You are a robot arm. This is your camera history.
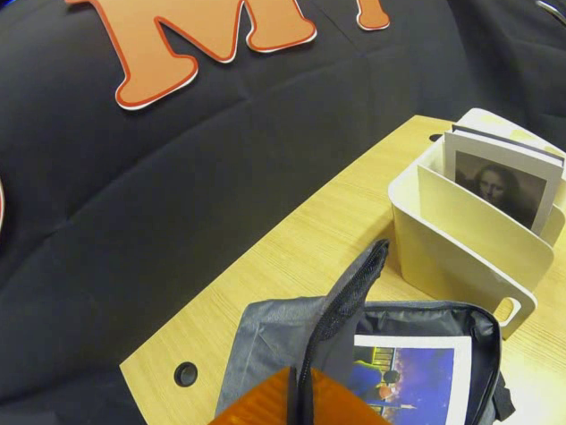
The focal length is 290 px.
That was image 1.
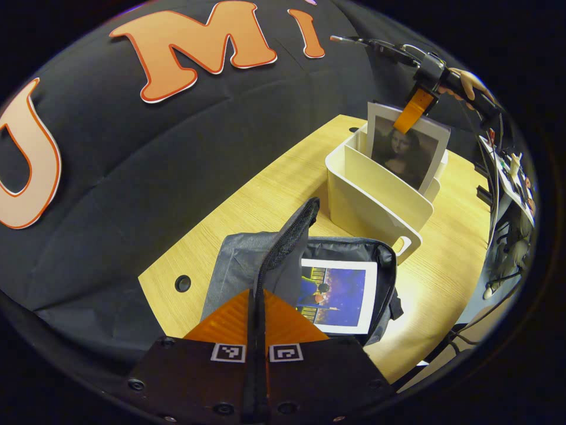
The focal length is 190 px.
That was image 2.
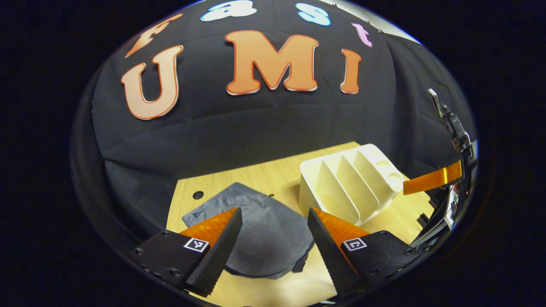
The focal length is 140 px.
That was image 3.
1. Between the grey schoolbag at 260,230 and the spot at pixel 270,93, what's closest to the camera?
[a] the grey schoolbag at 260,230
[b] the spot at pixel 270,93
a
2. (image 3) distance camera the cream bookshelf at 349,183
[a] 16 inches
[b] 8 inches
a
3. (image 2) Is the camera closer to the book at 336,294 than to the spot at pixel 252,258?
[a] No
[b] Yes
b
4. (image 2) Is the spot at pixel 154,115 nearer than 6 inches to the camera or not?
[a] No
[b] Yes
a
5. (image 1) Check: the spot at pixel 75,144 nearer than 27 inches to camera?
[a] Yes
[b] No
a
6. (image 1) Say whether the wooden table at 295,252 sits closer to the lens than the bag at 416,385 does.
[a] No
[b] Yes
a
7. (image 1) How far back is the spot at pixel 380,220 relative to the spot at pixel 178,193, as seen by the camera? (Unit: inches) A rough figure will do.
5 inches
